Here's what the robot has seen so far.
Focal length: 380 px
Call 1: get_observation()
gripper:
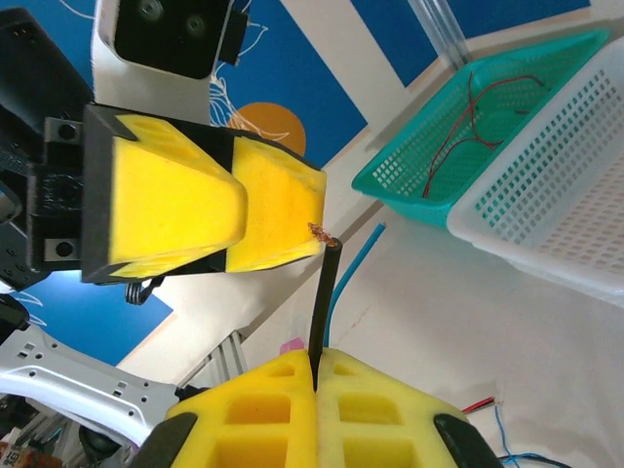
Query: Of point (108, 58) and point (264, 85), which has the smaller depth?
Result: point (108, 58)
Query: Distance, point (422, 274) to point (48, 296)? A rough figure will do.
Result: about 634 mm
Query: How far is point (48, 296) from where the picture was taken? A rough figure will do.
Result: about 664 mm
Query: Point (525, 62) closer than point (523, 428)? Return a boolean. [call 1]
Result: false
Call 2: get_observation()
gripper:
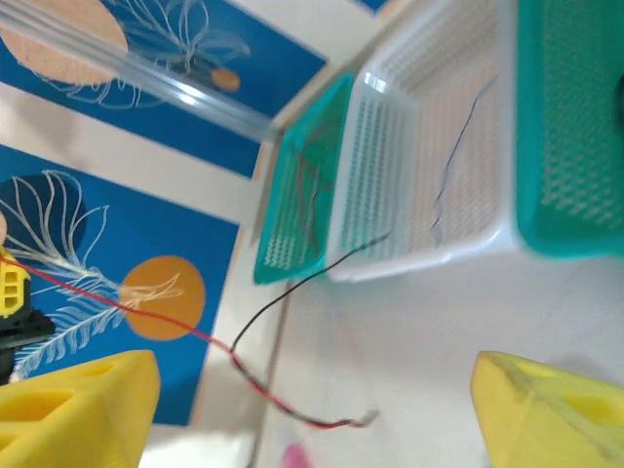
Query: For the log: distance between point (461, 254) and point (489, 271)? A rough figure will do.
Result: about 112 mm
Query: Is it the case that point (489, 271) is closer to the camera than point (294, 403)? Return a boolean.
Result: true
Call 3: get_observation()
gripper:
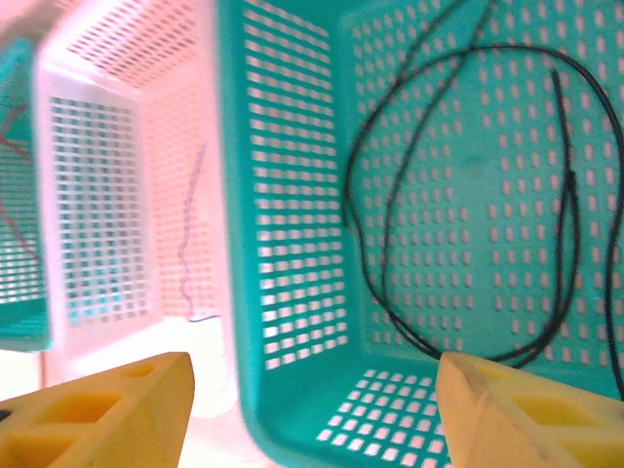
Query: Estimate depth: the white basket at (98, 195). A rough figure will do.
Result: about 426 mm
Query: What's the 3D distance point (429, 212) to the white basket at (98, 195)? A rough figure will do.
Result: about 356 mm
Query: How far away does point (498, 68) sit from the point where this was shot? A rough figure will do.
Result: about 247 mm
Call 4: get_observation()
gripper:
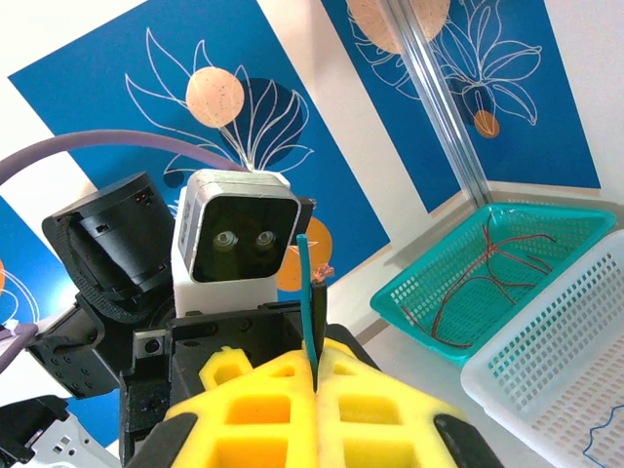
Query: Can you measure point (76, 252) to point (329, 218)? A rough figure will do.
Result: about 608 mm
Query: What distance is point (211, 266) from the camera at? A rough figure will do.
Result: about 159 mm
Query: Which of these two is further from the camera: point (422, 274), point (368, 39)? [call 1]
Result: point (368, 39)
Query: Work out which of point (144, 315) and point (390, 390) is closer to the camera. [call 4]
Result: point (390, 390)
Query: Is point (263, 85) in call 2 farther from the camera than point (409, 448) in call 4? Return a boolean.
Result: true
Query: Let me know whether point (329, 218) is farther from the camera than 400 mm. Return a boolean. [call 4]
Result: true
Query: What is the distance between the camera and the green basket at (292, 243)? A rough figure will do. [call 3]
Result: about 269 mm
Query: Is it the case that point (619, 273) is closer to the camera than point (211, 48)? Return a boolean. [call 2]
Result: true
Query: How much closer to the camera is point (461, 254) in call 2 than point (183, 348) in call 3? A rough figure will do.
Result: 114 mm
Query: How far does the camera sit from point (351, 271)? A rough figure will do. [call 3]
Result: about 306 mm
